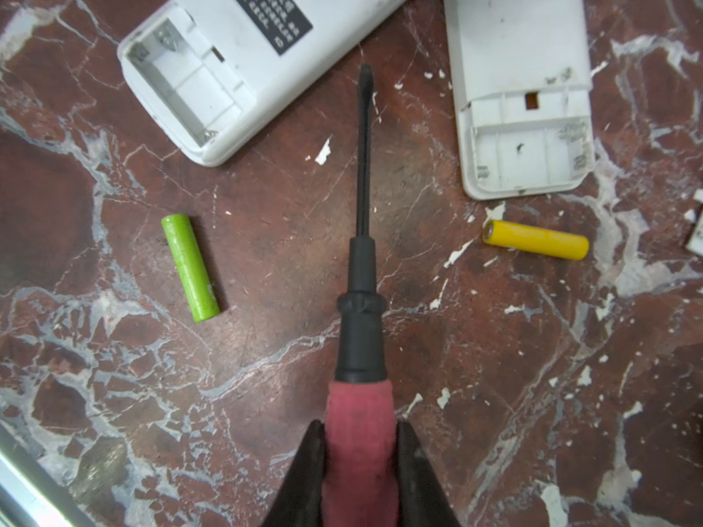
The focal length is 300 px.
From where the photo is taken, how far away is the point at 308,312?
0.442 ft

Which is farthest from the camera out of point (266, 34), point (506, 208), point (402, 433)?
point (506, 208)

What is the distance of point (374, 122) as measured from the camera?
0.135 meters

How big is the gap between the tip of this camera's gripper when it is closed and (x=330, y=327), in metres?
0.049

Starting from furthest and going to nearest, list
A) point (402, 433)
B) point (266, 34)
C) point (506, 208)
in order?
point (506, 208) → point (266, 34) → point (402, 433)

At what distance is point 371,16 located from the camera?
120 millimetres

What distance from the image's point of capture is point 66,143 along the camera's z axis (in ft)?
0.436

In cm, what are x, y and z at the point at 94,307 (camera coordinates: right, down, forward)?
(-11.4, 1.8, 13.3)

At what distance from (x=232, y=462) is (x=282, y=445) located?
0.076 feet

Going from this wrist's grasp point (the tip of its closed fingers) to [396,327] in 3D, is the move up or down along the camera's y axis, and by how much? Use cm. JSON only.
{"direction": "up", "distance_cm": 2.4}

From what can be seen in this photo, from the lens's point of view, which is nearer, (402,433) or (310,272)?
(402,433)

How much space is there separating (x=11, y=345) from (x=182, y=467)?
9.0 centimetres

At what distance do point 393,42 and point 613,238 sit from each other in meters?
0.133

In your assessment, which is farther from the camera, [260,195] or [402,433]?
[260,195]

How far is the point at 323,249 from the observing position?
135 mm

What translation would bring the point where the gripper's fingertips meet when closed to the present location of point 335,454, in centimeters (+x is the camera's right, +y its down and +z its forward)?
(-0.5, -0.3, -1.5)

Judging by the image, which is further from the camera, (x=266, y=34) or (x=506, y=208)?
(x=506, y=208)

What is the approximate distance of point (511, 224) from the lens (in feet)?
0.422

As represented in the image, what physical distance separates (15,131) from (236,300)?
0.118m

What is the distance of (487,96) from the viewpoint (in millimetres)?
120

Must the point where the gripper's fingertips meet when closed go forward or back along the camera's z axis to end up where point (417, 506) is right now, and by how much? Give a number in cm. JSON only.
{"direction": "back", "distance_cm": 3.3}

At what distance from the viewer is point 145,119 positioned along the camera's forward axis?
0.133 meters

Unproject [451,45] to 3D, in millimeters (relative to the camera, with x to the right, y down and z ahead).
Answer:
(43, -88, 128)

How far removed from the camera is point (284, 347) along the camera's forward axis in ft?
0.442

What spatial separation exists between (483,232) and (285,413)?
0.118m

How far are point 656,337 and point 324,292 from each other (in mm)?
158

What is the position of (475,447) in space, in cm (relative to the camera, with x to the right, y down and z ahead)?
(5.8, 8.0, 13.6)
